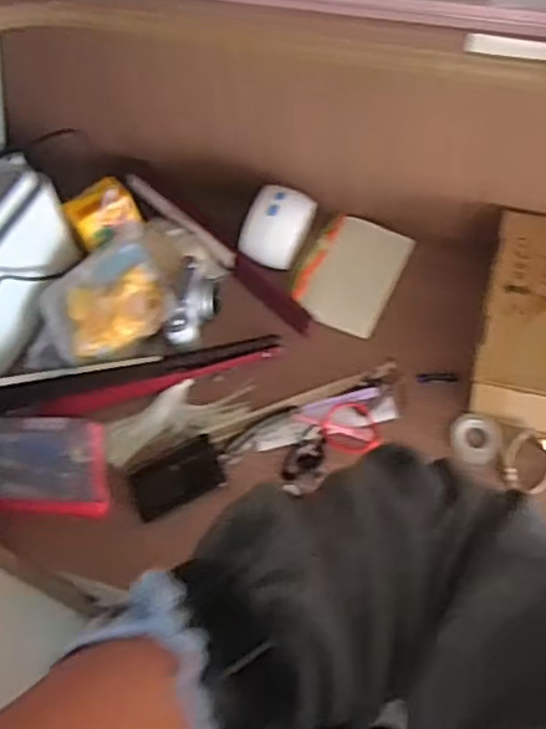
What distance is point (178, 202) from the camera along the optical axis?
94.0 centimetres

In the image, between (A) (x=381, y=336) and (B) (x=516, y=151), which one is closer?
(B) (x=516, y=151)

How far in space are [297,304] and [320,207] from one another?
14.2cm

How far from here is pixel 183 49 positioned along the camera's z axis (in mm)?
811

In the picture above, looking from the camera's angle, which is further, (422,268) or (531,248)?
(422,268)

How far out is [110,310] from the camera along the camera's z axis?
2.732 ft

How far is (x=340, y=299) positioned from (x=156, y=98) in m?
0.319

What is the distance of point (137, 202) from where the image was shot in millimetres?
919

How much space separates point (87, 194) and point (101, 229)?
0.141 ft

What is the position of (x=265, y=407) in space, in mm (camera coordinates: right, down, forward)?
(-5, 42, 817)

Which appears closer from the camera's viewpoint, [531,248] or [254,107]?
[531,248]

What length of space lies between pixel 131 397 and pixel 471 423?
372 millimetres

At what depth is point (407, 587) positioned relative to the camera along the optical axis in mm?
281

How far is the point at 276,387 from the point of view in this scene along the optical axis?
2.699 feet

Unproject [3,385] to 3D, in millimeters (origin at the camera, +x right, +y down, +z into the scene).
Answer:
(-288, 16, 849)

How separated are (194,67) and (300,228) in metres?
0.221

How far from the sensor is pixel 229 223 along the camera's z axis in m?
0.949

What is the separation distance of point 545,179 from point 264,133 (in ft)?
1.105

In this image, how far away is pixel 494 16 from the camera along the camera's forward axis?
378mm

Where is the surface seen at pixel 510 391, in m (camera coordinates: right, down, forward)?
(0.238, 0.025, 0.725)

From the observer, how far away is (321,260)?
2.926 feet
